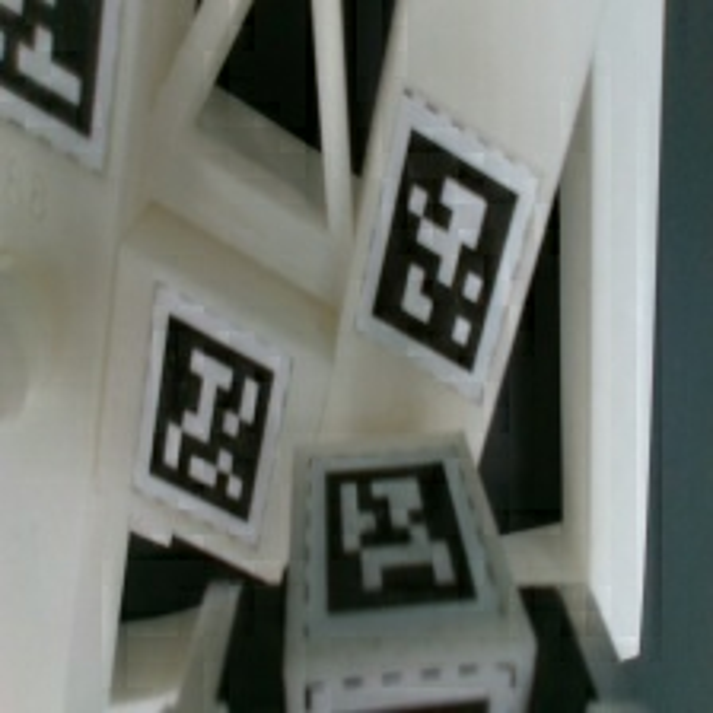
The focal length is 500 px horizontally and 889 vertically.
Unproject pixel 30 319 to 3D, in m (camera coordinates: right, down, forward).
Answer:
(-0.058, -0.003, 0.088)

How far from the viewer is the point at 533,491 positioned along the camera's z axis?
0.210 m

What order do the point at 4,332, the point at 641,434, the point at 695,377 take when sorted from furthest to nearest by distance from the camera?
the point at 695,377 > the point at 641,434 > the point at 4,332

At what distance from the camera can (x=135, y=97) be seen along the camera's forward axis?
88mm

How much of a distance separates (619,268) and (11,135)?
161 mm

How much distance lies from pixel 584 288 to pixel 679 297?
2.08 inches

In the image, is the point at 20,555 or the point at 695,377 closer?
the point at 20,555

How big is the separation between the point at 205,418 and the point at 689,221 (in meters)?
0.180

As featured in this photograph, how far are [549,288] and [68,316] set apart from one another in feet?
0.525

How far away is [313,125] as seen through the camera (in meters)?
0.179

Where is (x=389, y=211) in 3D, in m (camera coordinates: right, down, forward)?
(0.005, -0.014, 0.091)

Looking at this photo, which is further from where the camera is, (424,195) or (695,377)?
(695,377)

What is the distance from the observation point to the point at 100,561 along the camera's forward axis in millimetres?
114

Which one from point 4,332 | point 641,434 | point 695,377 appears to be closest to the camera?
point 4,332

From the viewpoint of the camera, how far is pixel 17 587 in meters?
0.103

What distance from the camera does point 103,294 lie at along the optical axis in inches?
3.63

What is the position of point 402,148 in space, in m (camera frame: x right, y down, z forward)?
(0.007, -0.020, 0.089)

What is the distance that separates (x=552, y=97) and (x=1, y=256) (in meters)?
0.099

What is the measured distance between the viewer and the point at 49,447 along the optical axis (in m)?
0.098

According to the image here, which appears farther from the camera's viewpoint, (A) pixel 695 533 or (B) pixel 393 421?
(A) pixel 695 533

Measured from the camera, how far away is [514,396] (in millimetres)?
201

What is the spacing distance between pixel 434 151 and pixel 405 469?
0.032 m

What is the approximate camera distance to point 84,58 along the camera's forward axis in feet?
0.276
